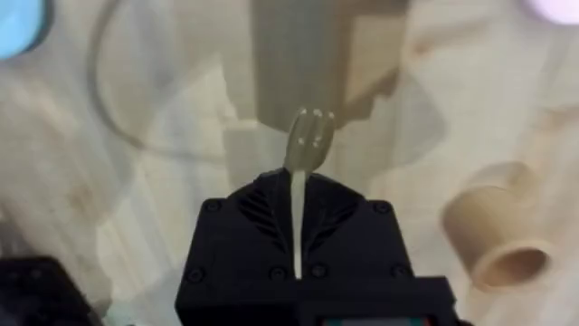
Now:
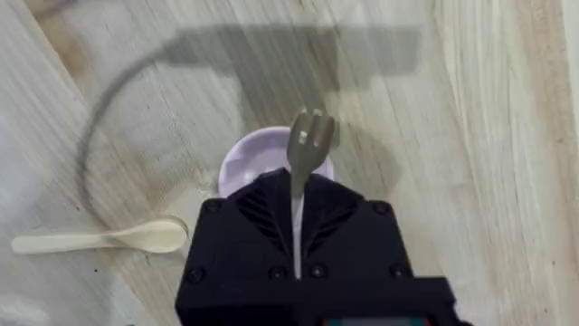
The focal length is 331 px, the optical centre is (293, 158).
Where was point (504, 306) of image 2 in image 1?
out of view
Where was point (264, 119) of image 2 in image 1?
out of view
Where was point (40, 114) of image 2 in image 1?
out of view
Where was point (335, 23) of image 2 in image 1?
out of view
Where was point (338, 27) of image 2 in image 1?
out of view
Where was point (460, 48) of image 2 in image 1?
out of view
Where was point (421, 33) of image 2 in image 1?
out of view
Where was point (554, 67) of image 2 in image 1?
out of view
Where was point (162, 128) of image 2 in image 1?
out of view
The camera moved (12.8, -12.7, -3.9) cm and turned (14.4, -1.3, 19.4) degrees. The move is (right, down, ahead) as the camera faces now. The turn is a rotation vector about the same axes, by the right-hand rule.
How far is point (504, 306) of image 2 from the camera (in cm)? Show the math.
Same point in image 1: out of view, so can't triangulate
Estimated depth ≈ 30.8 cm
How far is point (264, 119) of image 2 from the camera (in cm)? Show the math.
Same point in image 1: out of view, so can't triangulate
Estimated depth ≈ 22.4 cm
